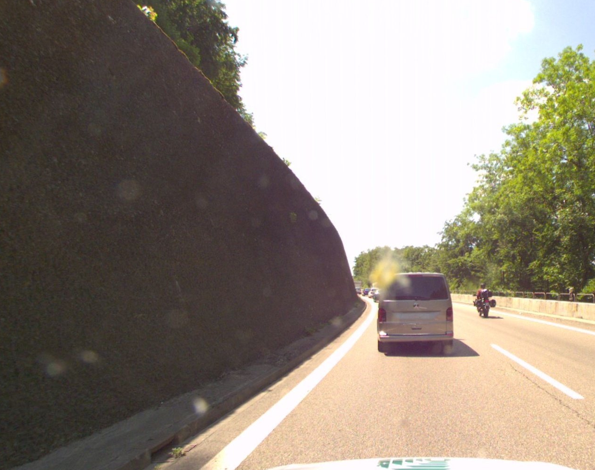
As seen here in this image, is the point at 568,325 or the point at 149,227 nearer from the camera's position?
the point at 149,227

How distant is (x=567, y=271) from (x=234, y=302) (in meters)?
26.1

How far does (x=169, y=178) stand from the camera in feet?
28.0

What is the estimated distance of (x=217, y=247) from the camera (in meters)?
9.47

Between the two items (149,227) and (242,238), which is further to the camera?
(242,238)

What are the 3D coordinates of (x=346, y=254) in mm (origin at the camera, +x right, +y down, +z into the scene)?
(4630, 1712, 41234)

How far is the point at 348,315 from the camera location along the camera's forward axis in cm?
2410

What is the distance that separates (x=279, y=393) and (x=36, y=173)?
3935mm

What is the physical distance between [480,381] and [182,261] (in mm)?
5202

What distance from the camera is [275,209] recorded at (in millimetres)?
15358

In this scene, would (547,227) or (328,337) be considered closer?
(328,337)

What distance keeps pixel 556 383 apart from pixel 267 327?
252 inches

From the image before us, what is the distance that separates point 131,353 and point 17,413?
1646 millimetres

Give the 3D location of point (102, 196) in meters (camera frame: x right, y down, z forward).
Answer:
(-2.31, -0.43, 6.55)

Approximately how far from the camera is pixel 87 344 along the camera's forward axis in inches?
209

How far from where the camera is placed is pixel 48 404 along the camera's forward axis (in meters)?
4.56

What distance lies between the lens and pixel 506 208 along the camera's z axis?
132 feet

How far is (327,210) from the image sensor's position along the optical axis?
108 feet

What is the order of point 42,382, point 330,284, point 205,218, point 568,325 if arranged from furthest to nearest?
point 330,284
point 568,325
point 205,218
point 42,382

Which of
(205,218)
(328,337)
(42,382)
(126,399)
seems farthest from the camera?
(328,337)

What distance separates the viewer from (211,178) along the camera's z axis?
34.5 feet

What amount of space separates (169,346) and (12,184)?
2.57 metres

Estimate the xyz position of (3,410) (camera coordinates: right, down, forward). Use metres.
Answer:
(-2.24, 1.41, 4.16)
